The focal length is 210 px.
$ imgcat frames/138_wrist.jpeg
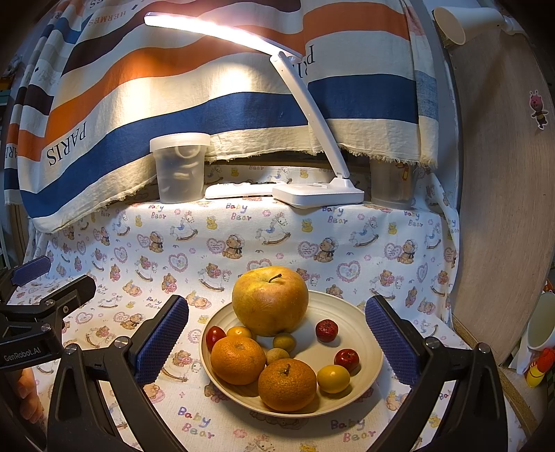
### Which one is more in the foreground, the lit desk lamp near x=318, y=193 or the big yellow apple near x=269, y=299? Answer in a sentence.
Measured from the camera, the closer of the lit desk lamp near x=318, y=193 and the big yellow apple near x=269, y=299 is the big yellow apple.

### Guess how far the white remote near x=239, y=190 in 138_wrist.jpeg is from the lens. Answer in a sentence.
From the lens, the white remote near x=239, y=190 in 138_wrist.jpeg is about 33.4 cm away.

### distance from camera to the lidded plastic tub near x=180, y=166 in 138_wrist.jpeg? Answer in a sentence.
Seen from the camera, the lidded plastic tub near x=180, y=166 in 138_wrist.jpeg lies at a depth of 28.9 cm.

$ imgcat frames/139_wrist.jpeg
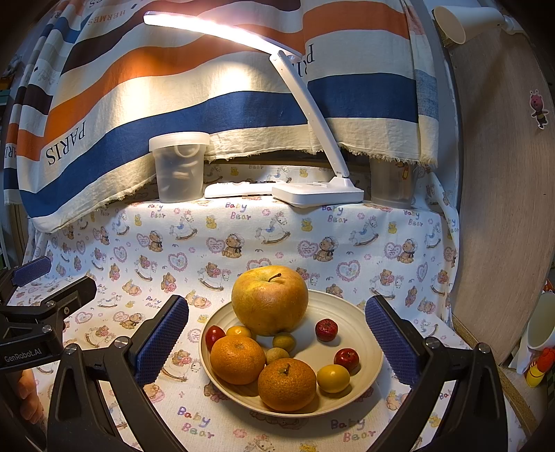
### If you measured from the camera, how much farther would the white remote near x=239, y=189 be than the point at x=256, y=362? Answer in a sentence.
Compared with the point at x=256, y=362, the white remote near x=239, y=189 is farther from the lens by 17.4 cm.

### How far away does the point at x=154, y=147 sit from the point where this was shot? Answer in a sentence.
In this image, the depth of the point at x=154, y=147 is roughly 26.8 cm.

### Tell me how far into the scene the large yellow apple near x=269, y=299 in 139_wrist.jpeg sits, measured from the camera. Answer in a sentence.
Relative to the camera, the large yellow apple near x=269, y=299 in 139_wrist.jpeg sits at a depth of 20.2 cm.

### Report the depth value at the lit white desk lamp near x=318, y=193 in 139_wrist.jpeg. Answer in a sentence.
The camera depth at the lit white desk lamp near x=318, y=193 in 139_wrist.jpeg is 26.9 cm.

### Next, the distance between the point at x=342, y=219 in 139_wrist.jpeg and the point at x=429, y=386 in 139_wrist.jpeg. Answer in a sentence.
The direct distance between the point at x=342, y=219 in 139_wrist.jpeg and the point at x=429, y=386 in 139_wrist.jpeg works out to 25.8 cm.

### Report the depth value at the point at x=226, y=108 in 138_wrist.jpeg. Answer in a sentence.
The point at x=226, y=108 in 138_wrist.jpeg lies at roughly 29.4 cm from the camera.

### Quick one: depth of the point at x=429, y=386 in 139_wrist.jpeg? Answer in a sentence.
Seen from the camera, the point at x=429, y=386 in 139_wrist.jpeg lies at a depth of 4.0 cm.

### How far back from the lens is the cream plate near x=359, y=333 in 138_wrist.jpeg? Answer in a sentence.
The camera depth at the cream plate near x=359, y=333 in 138_wrist.jpeg is 22.5 cm.

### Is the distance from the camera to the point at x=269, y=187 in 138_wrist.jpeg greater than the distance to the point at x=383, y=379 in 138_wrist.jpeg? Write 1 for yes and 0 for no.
1

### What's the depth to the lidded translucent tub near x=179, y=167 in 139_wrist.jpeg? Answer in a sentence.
The camera depth at the lidded translucent tub near x=179, y=167 in 139_wrist.jpeg is 28.8 cm.

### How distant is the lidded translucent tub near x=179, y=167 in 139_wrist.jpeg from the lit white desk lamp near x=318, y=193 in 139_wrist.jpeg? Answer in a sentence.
The lit white desk lamp near x=318, y=193 in 139_wrist.jpeg and the lidded translucent tub near x=179, y=167 in 139_wrist.jpeg are 20.9 cm apart.

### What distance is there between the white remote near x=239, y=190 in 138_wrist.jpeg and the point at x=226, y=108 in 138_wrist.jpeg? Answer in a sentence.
The distance from the white remote near x=239, y=190 in 138_wrist.jpeg to the point at x=226, y=108 in 138_wrist.jpeg is 13.9 cm.

